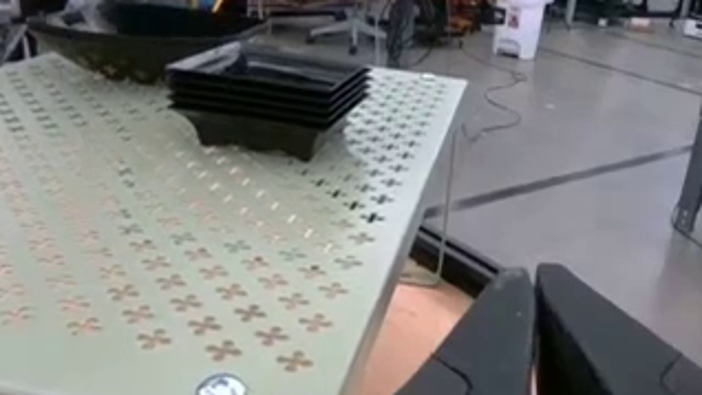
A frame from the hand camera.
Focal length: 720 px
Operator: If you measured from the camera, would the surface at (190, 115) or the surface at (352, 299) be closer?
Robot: surface at (352, 299)
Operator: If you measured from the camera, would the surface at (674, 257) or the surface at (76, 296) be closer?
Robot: surface at (76, 296)
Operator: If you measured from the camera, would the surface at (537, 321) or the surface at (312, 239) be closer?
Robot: surface at (537, 321)
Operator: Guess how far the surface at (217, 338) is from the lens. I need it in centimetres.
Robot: 16.2
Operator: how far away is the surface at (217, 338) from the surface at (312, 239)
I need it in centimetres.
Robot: 5.6
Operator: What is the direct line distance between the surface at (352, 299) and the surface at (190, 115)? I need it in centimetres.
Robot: 12.8
